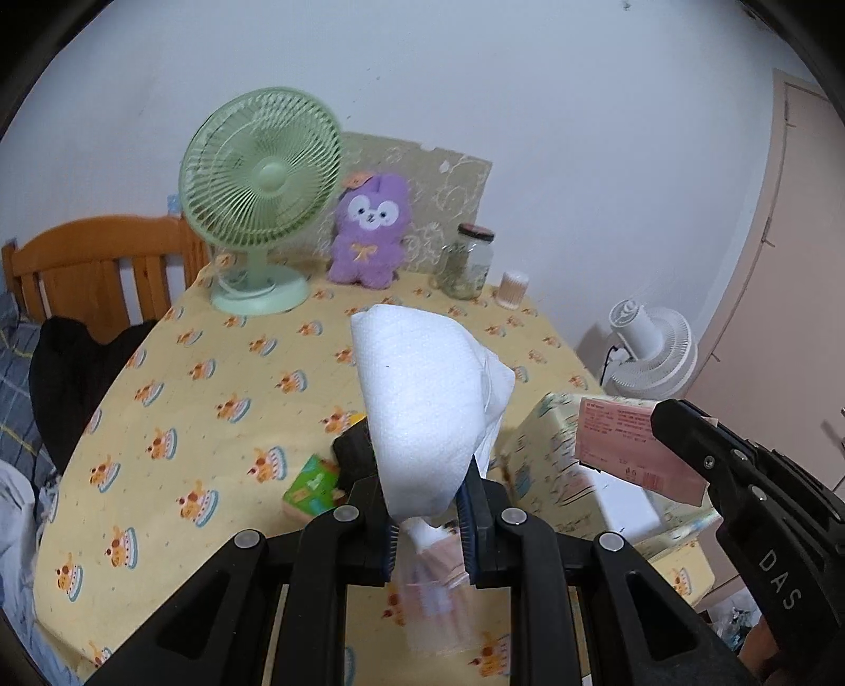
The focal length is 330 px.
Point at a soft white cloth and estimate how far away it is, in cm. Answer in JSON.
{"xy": [435, 391], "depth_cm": 9.3}
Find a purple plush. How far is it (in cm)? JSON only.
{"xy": [374, 212], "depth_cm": 52.5}
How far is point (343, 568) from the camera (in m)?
0.065
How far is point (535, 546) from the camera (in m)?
0.065
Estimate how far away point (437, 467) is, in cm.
8.6
